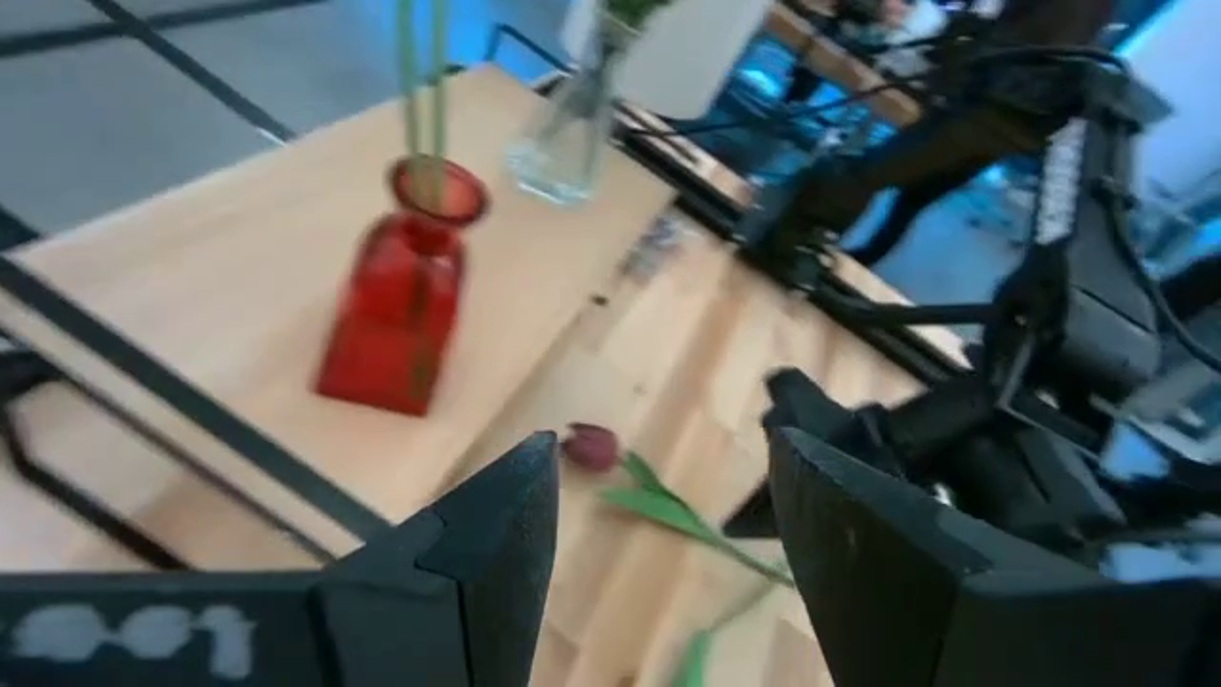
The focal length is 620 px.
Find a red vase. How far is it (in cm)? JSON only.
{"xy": [395, 321], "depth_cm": 25.3}
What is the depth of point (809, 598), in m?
0.090
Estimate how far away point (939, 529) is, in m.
0.068
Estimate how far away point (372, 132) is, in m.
0.404
